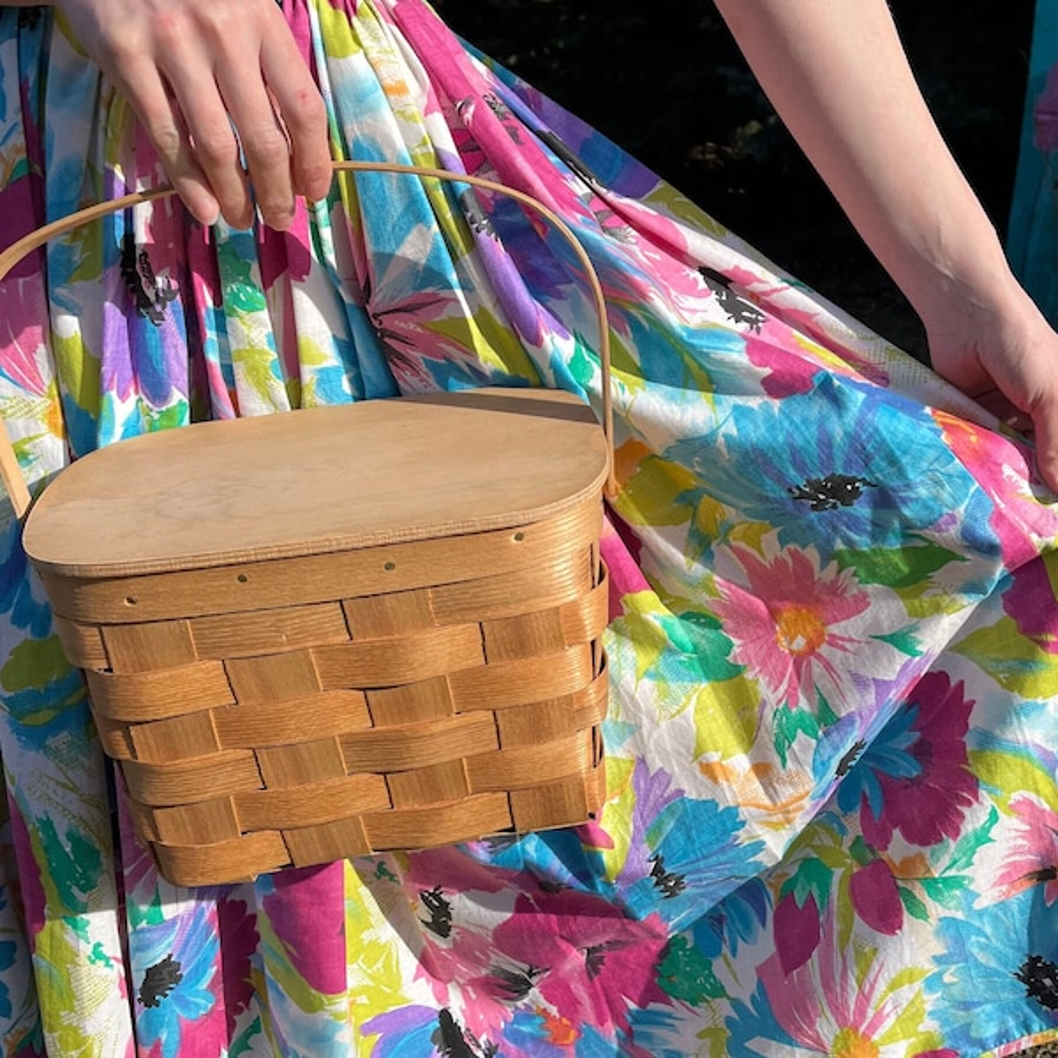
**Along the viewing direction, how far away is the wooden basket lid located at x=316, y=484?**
The wooden basket lid located at x=316, y=484 sits about 76.1 cm away.

